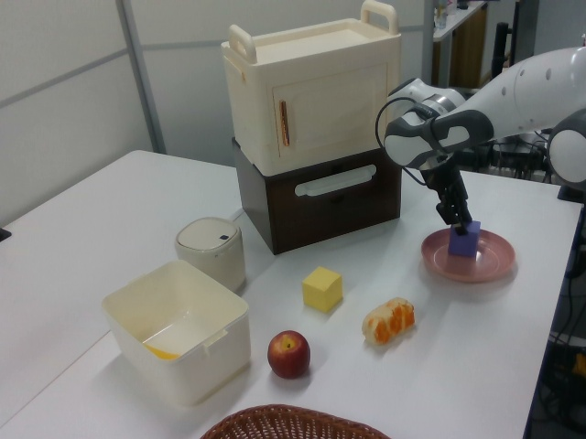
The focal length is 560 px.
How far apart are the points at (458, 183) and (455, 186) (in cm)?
4.2
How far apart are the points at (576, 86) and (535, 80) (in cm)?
6.1
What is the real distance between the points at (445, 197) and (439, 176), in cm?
4.9
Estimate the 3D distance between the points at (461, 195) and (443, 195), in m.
0.063
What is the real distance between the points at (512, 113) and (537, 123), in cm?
3.9
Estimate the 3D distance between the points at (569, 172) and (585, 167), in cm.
2.2
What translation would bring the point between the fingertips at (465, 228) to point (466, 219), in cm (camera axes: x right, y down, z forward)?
0.6, -2.1, 1.4
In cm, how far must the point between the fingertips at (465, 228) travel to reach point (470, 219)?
2.7
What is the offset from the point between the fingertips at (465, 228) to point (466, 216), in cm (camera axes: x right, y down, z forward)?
0.5, -2.7, 1.0
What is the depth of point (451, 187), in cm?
121.3
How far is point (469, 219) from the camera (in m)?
1.269
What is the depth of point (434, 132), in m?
0.947
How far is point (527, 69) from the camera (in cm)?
80.1
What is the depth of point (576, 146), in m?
0.679
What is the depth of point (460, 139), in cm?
91.3
